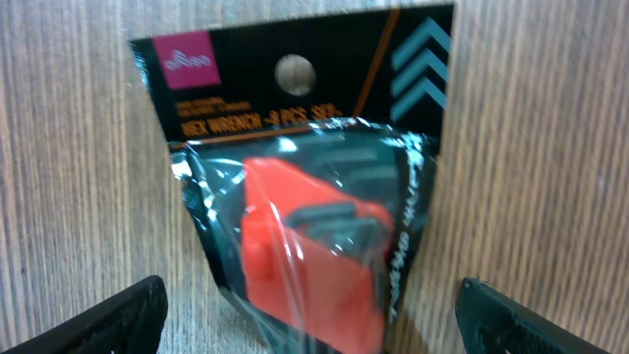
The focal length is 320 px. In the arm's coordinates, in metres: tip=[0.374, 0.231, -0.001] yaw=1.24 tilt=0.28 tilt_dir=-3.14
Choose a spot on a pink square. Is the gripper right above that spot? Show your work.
Pink square: pixel (184, 50)
Spot straight below the gripper: (310, 293)
Error right in the picture: about -0.033 m
Error up in the picture: about 0.068 m
Picture right, in the arm's axes = (cos(yaw), sin(yaw)) = (cos(1.24), sin(1.24)) = (0.325, 0.946)
Picture up, in the arm's axes = (-sin(yaw), cos(yaw)) = (-0.946, 0.325)
Move = error right * picture right + error up * picture up = -0.033 * (0.325, 0.946) + 0.068 * (-0.946, 0.325) = (-0.075, -0.009) m
Target = tip + move = (0.374, 0.231) + (-0.075, -0.009) = (0.299, 0.222) m
Distance to move = sqrt((-0.075)^2 + (-0.009)^2) = 0.076 m
Lined up (within 0.02 m)? 0.076 >= 0.02, so no
